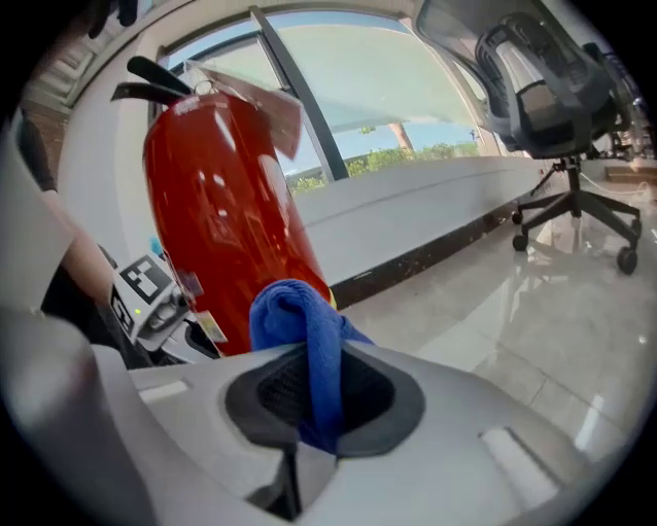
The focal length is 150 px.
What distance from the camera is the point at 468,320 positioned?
251mm

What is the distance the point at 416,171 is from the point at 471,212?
0.344m

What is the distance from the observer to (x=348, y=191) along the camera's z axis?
44.7 cm

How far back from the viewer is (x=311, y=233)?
45.7 cm

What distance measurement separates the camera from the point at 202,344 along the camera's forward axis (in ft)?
0.515

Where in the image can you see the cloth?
[303, 330]

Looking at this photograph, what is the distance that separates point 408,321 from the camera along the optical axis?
1.108 feet

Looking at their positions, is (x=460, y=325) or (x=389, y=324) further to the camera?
(x=389, y=324)

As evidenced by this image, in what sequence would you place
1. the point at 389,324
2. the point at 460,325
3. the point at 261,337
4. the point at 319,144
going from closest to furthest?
the point at 261,337 < the point at 460,325 < the point at 389,324 < the point at 319,144

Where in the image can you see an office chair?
[555,104]

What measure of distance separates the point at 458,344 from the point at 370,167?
2.916ft

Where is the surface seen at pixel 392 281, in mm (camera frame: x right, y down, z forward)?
(223, 64, 512)

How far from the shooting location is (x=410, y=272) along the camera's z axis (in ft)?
1.694

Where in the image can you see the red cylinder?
(220, 238)

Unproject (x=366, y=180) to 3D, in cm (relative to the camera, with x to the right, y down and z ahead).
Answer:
(11.7, -25.9, 44.7)

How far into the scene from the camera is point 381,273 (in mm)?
502

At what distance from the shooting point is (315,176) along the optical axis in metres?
0.753

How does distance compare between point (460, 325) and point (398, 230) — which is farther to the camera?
point (398, 230)

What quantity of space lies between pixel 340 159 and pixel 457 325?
765 mm

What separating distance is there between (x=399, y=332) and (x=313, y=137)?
89.1 cm
